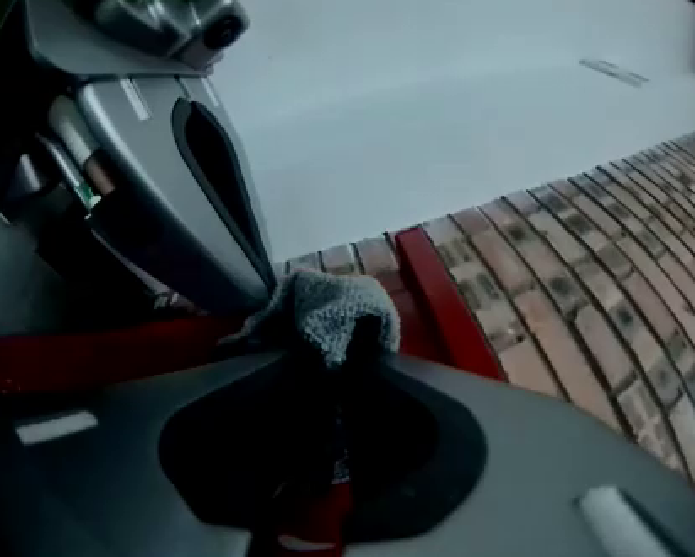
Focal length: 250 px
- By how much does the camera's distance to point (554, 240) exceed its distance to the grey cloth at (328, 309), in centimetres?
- 25.6 cm farther.
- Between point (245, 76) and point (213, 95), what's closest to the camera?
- Point (213, 95), by the look of it.
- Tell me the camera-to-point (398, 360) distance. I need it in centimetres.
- Its depth is about 9.8 cm.
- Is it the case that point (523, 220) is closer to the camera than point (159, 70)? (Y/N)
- N
